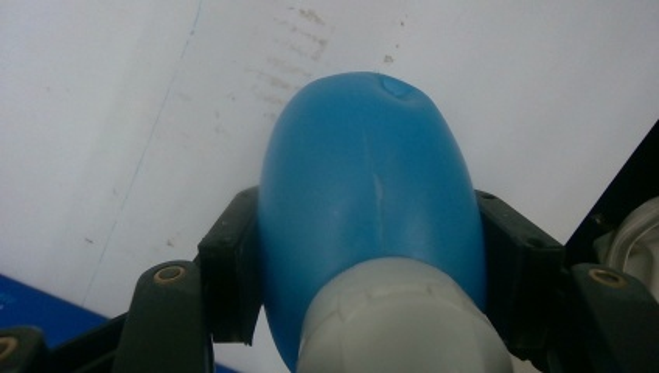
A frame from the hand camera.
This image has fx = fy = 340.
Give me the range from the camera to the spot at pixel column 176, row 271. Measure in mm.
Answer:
72mm
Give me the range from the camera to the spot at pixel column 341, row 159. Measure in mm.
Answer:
81mm
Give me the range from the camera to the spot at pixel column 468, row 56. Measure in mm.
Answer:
233mm
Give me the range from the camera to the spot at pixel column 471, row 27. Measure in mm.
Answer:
228mm
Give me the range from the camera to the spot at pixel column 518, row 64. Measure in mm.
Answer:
235mm
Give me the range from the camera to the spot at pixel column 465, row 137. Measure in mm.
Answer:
244mm
